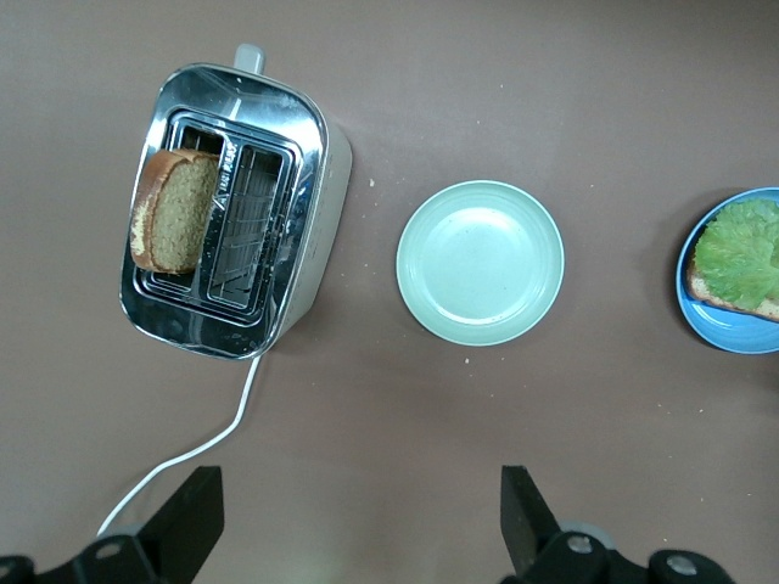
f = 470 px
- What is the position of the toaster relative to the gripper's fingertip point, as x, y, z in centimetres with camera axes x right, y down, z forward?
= (-13.0, -14.0, 24.5)
